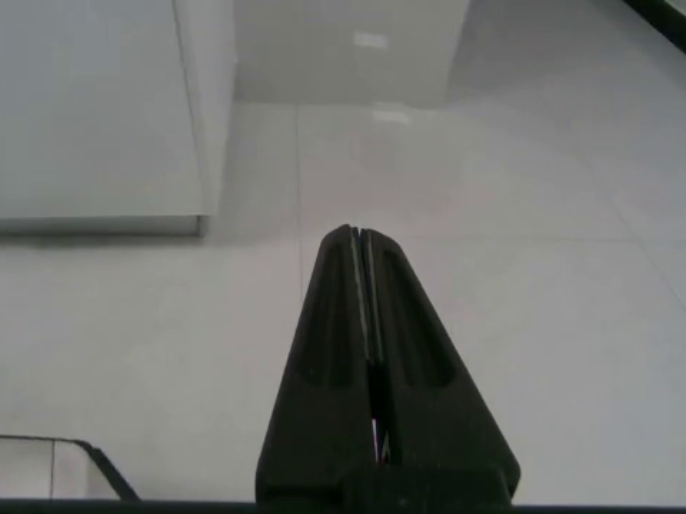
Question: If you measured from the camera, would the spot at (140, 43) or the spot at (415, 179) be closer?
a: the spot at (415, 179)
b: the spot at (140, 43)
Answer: b

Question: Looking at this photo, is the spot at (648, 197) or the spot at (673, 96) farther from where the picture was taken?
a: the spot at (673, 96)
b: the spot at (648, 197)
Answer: a

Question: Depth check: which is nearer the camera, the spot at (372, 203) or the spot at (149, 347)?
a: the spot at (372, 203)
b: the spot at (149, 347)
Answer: b

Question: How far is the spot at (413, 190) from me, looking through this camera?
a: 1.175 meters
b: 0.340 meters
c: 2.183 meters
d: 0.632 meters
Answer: a

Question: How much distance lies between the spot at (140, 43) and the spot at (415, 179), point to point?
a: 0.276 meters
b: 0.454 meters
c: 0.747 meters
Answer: c

